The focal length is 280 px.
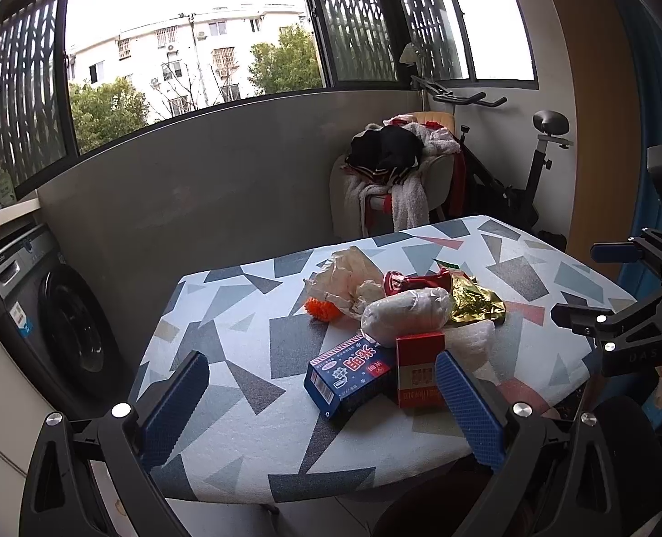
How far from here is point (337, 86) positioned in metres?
1.447

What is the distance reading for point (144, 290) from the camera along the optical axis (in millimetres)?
1056

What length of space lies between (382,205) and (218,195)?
73.6 cm

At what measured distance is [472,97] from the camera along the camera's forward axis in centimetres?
102.4

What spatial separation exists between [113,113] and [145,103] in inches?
7.22

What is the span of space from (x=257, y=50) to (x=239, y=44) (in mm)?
116

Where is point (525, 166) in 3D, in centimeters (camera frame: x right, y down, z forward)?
(115.6, -60.2, 127.6)

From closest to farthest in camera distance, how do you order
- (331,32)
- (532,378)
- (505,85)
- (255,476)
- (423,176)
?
(255,476)
(532,378)
(423,176)
(505,85)
(331,32)

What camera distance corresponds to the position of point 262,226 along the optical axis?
1332 millimetres

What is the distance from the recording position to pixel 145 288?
1059 mm

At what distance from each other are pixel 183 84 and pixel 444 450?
5.482ft

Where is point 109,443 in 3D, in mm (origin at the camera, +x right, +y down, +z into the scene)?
(-60, 48, 46)

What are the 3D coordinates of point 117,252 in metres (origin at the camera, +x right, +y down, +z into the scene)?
(-0.898, -0.072, 0.925)

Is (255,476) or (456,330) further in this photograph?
(456,330)

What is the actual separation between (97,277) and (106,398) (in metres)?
0.541

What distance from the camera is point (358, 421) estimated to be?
0.300 metres

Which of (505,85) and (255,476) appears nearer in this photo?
(255,476)

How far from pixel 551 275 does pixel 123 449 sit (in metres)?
0.658

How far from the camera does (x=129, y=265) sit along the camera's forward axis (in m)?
0.979

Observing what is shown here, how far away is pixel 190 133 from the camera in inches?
38.06

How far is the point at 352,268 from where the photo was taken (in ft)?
1.560

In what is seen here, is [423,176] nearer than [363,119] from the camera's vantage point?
Yes

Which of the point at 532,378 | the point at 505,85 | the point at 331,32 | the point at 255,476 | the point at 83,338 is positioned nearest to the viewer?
the point at 255,476
